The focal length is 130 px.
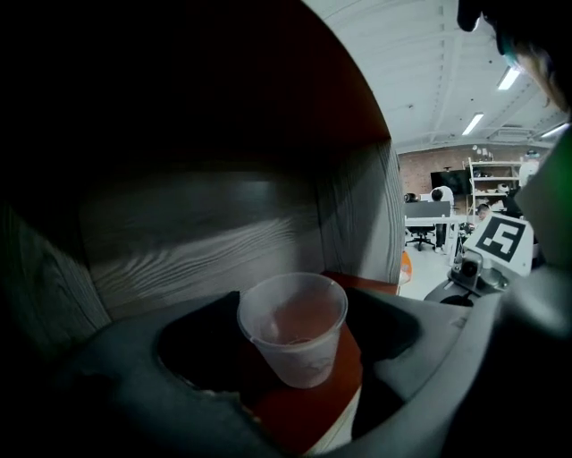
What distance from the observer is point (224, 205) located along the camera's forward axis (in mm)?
127

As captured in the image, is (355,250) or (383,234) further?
(355,250)

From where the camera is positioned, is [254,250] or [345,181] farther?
[345,181]

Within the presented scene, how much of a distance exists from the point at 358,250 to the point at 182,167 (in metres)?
0.243

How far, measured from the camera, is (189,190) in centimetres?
10.3

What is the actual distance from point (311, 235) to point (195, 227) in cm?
16.8

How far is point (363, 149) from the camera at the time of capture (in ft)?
0.514

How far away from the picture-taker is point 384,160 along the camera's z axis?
0.467 feet

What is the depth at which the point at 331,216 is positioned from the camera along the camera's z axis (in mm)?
217

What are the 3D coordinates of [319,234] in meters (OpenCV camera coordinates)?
(0.054, 0.012, 0.237)

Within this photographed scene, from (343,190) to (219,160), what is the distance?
17.0 cm

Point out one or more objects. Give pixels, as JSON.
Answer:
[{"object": "clear plastic cup", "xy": [294, 332]}]

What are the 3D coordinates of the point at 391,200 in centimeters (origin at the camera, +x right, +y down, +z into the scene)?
(13.3, -3.5, 15.0)

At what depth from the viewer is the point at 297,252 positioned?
199 millimetres

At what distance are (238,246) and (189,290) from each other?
0.064 metres

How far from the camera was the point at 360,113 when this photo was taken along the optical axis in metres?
0.089

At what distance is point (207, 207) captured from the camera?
0.377ft

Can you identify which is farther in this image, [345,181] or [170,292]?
[345,181]
